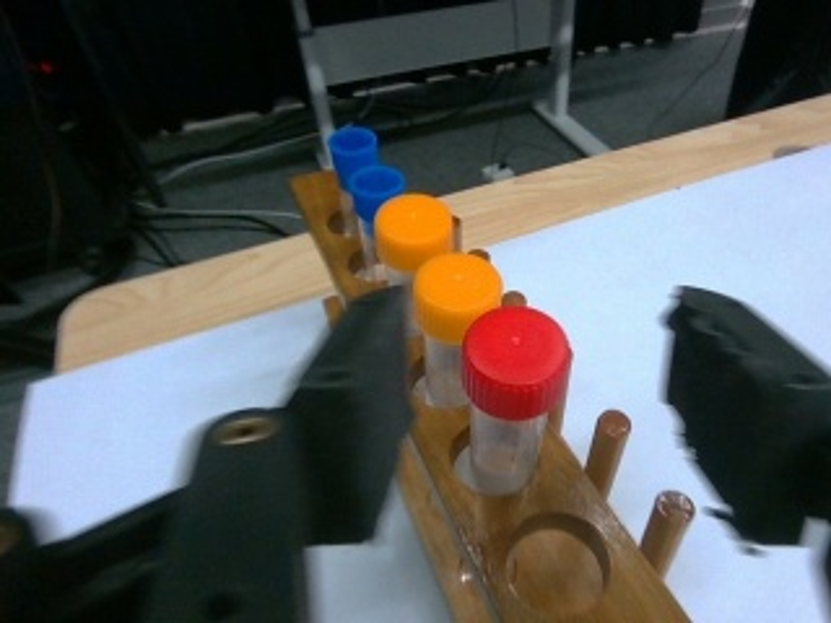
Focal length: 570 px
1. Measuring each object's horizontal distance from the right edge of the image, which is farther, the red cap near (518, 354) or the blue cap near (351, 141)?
The blue cap.
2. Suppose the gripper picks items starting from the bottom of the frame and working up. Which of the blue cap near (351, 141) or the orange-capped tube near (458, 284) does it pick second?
The blue cap.
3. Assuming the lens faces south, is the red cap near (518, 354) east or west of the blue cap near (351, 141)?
West.
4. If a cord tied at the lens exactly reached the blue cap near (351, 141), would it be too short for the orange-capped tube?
No.
